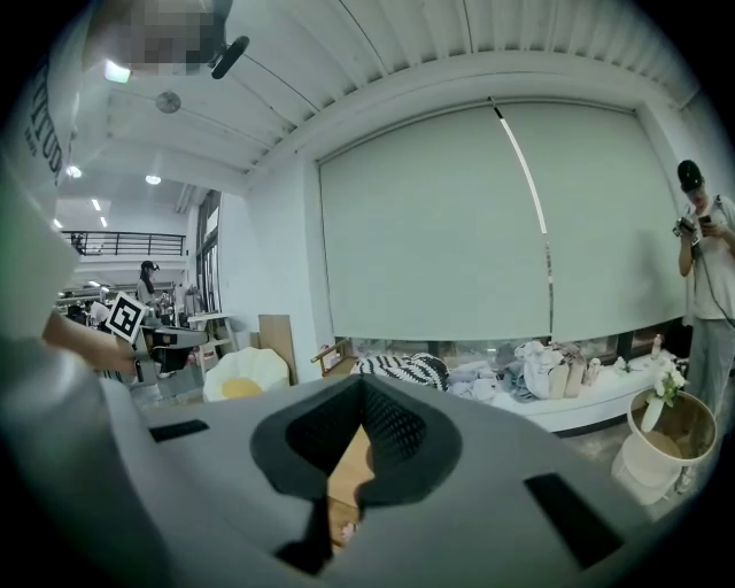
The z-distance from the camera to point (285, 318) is 165.4 cm.
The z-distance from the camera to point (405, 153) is 114.3 cm.
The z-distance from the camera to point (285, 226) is 155.8 cm.
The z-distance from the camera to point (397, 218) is 123.4 cm.
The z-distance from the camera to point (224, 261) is 244.7 cm.
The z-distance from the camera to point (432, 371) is 80.9 cm.
